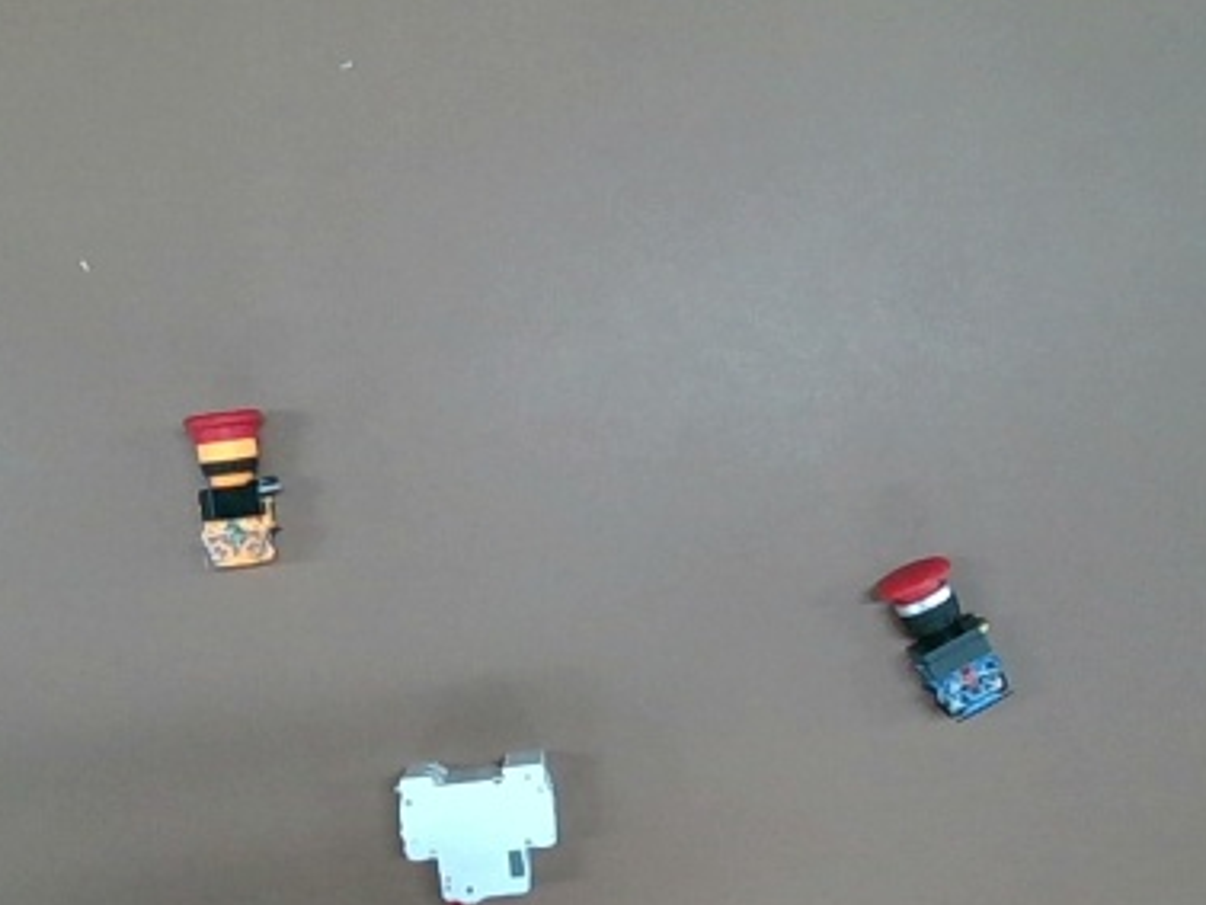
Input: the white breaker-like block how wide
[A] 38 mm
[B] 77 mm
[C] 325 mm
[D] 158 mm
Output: [B]
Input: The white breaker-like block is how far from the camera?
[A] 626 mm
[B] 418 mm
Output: [A]
